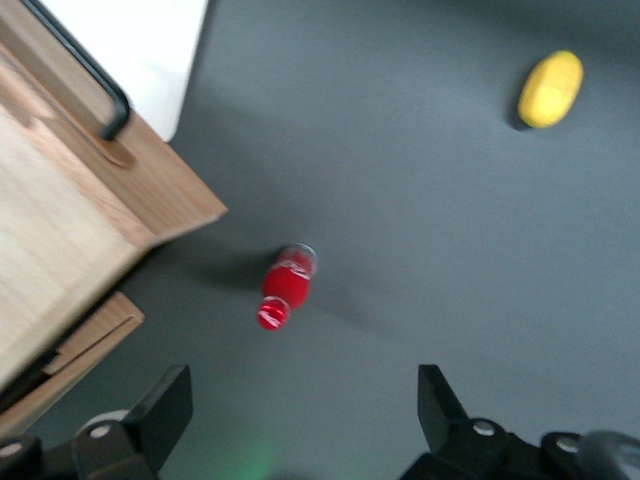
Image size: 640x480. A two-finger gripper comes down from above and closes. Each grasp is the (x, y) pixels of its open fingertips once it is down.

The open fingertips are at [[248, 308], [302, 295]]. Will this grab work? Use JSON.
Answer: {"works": true}

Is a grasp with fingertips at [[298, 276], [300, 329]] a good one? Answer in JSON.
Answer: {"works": false, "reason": "slips"}

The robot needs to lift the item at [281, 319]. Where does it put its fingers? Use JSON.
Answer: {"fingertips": [[253, 295], [298, 313]]}

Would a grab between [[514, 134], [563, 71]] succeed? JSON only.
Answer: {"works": false, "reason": "finger_hits_object"}

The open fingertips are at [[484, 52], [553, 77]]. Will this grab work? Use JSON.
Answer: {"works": false, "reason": "finger_hits_object"}

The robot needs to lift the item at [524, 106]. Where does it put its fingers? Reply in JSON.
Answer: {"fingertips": [[512, 73], [578, 102]]}

